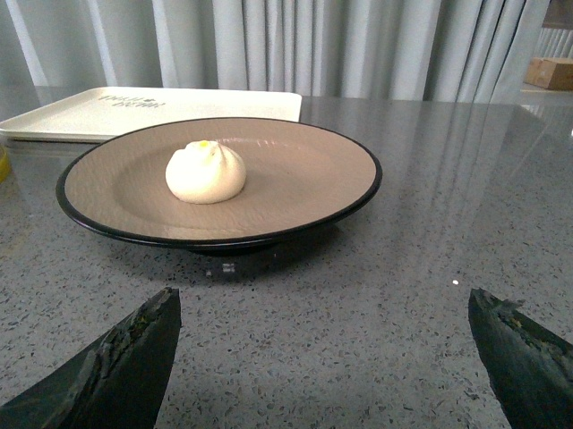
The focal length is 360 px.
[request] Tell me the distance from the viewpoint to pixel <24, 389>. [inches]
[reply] about 6.2 inches
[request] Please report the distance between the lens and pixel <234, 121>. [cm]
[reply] about 34.9 centimetres
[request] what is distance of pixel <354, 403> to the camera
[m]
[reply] about 0.153 metres
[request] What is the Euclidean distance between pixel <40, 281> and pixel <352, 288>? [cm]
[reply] about 19.1 centimetres
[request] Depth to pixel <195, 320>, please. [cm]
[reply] about 19.2 centimetres
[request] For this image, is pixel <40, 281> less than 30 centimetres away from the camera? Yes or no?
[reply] yes
